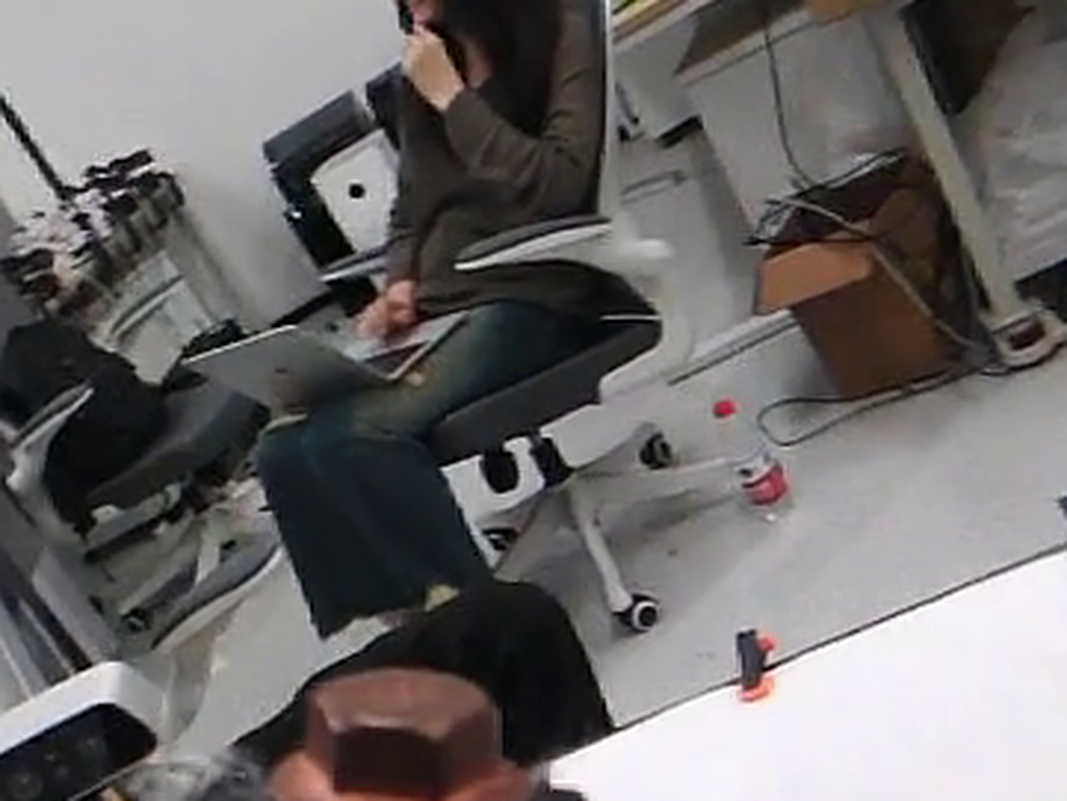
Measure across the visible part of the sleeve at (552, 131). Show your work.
True span ≈ 23.1 cm
Edges: (483, 179), (603, 98)
Span in pixels = sqrt((603 - 483)^2 + (179 - 98)^2) = 145 px
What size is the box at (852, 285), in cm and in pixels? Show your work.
True span ≈ 41.3 cm
Edges: (843, 184), (862, 398)
Span in pixels = sqrt((862 - 843)^2 + (398 - 184)^2) = 215 px
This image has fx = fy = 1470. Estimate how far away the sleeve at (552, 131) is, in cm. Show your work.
Distance = focal length * true span / span in pixels = 1470 * 23.1 / 145 = 234.2 cm
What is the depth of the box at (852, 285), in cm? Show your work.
Distance = focal length * true span / span in pixels = 1470 * 41.3 / 215 = 282.4 cm
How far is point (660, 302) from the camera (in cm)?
251.7
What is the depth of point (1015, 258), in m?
2.585
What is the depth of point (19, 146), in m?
4.368
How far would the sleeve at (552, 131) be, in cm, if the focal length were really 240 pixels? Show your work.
Distance = focal length * true span / span in pixels = 240 * 23.1 / 145 = 38.2 cm
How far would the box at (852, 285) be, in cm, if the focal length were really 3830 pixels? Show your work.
Distance = focal length * true span / span in pixels = 3830 * 41.3 / 215 = 735.7 cm
